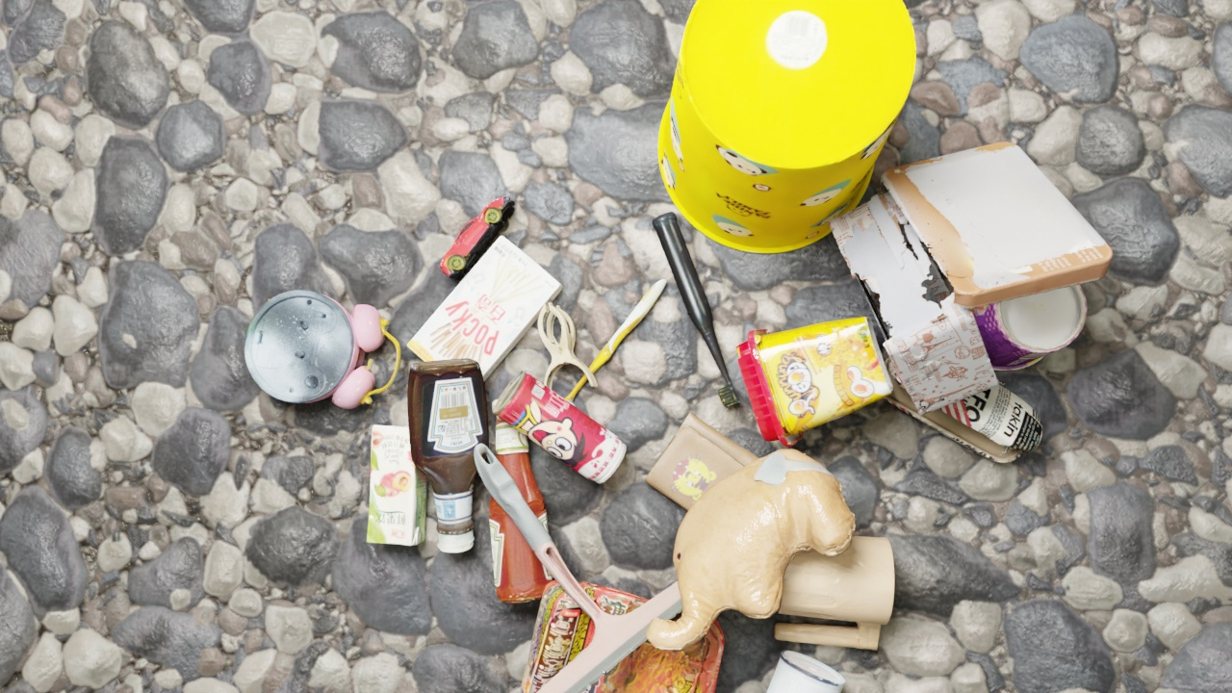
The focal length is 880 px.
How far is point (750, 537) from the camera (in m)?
0.79
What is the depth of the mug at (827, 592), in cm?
87.7
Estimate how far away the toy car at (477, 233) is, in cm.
93.1
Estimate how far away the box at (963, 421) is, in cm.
89.3
